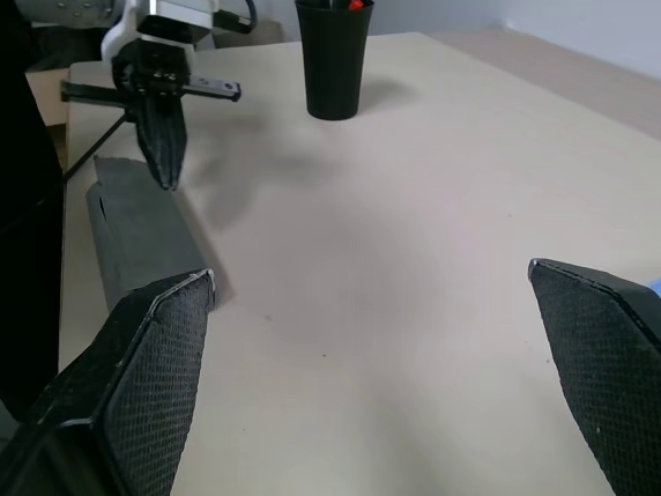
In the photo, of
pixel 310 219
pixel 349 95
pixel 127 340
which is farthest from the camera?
pixel 349 95

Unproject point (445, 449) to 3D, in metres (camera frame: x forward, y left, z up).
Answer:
(0.211, -0.054, -0.094)

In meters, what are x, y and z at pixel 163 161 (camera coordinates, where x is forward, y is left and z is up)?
(0.303, 0.111, 0.058)

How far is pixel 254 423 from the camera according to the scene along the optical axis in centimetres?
22.3

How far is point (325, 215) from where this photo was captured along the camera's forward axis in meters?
0.361

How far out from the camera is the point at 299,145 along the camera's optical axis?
0.457 m

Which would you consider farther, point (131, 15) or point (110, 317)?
point (131, 15)

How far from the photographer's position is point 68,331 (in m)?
0.270

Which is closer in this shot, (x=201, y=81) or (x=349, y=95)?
(x=201, y=81)

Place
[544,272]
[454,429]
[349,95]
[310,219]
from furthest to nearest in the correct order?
[349,95] → [310,219] → [454,429] → [544,272]

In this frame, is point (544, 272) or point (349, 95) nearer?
point (544, 272)

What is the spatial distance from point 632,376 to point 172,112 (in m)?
0.319

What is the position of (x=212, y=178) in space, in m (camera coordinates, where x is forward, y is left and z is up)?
(0.403, 0.104, 0.062)

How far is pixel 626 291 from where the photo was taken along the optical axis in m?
0.073

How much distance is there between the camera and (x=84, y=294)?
11.62 inches

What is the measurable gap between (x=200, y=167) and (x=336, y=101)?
0.559 ft

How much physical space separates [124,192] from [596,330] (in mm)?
313

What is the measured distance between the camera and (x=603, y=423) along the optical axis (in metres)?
0.074

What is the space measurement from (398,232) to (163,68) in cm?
20.2

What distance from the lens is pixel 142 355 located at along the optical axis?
0.065 m

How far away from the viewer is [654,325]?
0.216 feet

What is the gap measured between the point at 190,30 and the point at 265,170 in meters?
0.142
